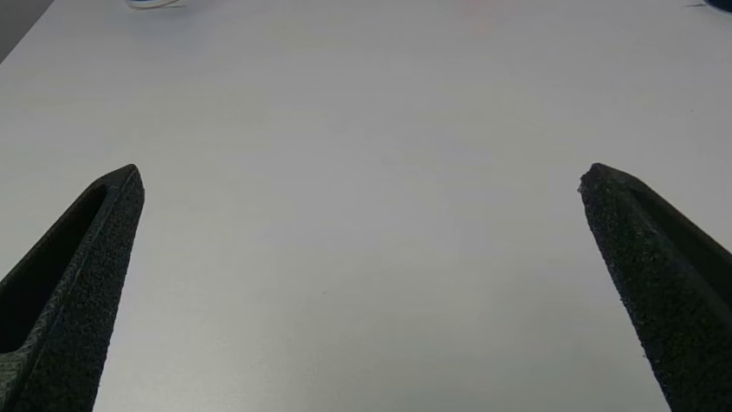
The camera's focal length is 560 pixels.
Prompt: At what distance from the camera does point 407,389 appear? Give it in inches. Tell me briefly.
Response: From the lens, point 407,389 is about 8.9 in away.

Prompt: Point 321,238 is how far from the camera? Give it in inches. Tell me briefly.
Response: The distance between the lens and point 321,238 is 11.3 in.

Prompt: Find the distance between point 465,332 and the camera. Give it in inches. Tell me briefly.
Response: The z-distance from the camera to point 465,332 is 9.7 in.

